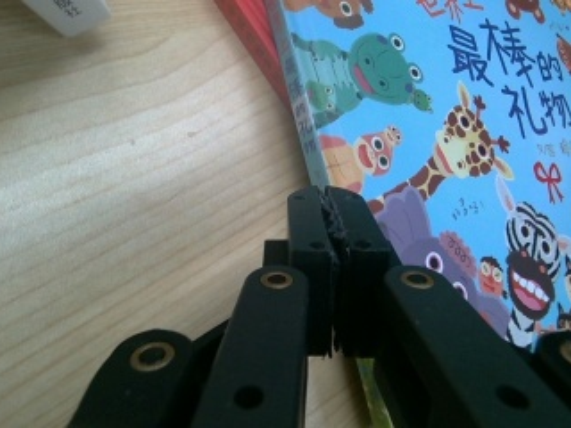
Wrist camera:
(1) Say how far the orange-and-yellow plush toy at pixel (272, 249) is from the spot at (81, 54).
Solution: orange-and-yellow plush toy not visible
(2) The spot at (145, 302) — depth?
Solution: about 11.4 centimetres
(3) what depth is the animal picture book at pixel (477, 152) at
Solution: about 18.3 centimetres
(4) Is the camera closer to the spot at (20, 266) than to the spot at (475, 102)? Reply YES or NO.
Solution: YES
